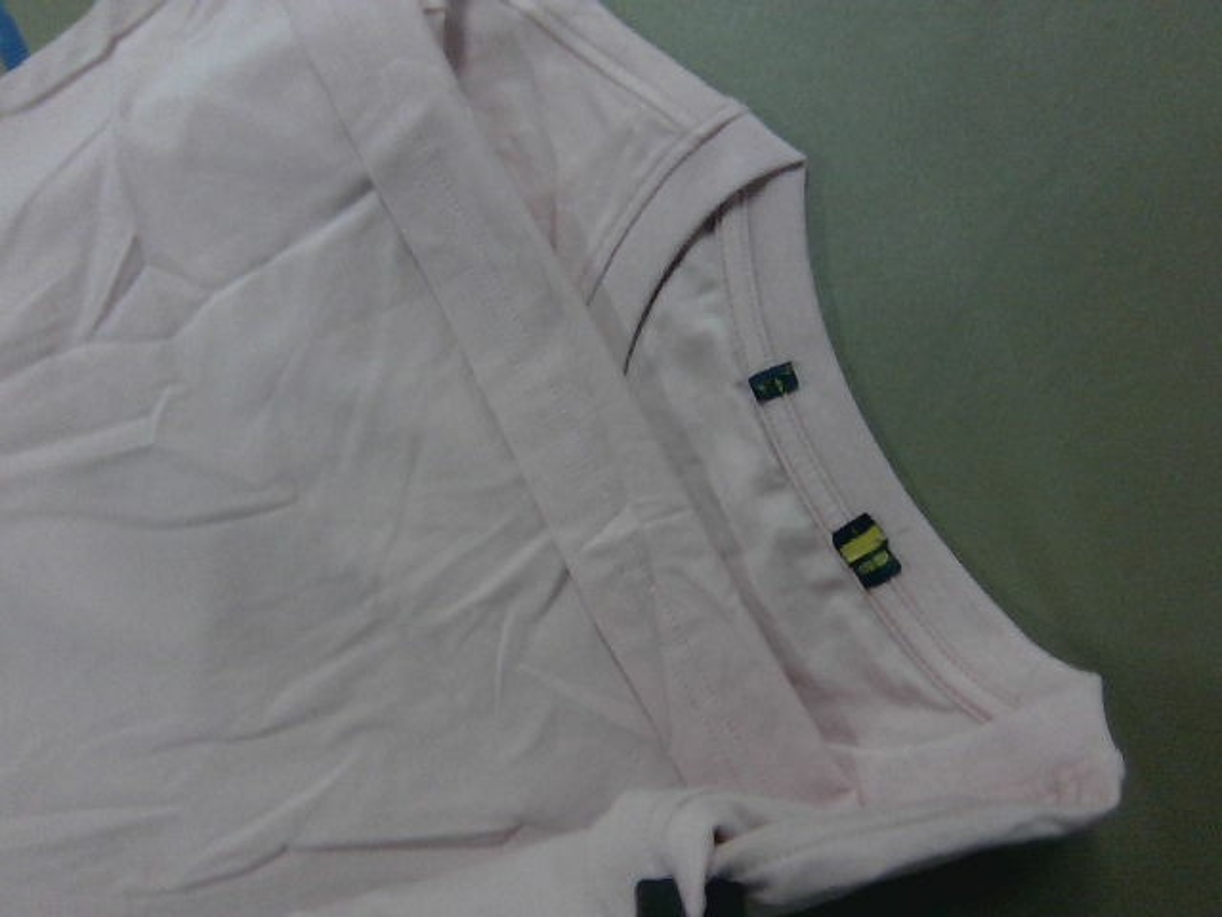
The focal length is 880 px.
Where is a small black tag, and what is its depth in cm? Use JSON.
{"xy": [863, 545], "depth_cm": 23.0}
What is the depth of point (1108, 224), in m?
0.222
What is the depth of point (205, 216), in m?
0.270
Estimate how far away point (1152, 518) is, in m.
0.219
